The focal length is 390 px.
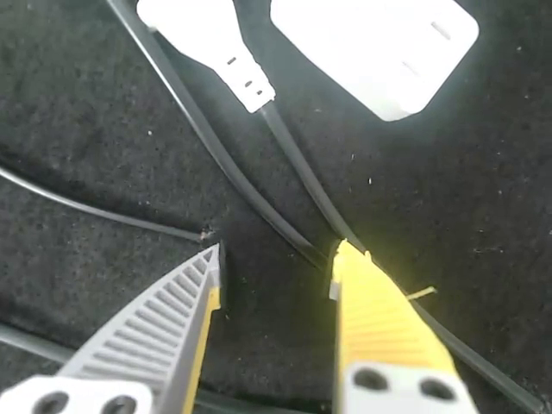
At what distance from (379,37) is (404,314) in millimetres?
65

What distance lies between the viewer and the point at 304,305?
0.126 metres

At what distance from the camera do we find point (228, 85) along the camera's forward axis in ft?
0.366

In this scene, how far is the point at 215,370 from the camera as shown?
0.415 feet

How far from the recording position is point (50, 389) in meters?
0.068

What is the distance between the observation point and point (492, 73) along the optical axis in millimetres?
121

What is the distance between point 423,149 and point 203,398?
10.5cm

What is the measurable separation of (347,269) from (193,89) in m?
0.066

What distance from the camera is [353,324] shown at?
3.37 inches

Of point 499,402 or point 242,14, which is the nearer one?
point 242,14

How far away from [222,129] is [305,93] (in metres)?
0.027

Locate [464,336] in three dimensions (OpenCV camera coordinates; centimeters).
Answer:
(6.7, 4.6, 13.4)

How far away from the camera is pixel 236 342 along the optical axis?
126 millimetres

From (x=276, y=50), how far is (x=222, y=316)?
82 millimetres

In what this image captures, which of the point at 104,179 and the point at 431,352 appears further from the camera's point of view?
the point at 104,179

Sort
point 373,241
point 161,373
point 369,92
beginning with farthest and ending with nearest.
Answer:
1. point 373,241
2. point 369,92
3. point 161,373

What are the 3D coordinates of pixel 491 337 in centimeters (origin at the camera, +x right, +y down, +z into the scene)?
(7.7, 4.7, 13.5)

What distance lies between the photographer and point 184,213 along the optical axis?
11.7cm

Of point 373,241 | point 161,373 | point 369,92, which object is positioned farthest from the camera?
point 373,241

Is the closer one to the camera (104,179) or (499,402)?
(104,179)

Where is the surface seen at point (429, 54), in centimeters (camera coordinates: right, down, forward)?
(4.0, -3.6, 9.6)

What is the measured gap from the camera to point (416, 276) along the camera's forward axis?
0.128 m

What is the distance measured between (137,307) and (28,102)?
0.065m
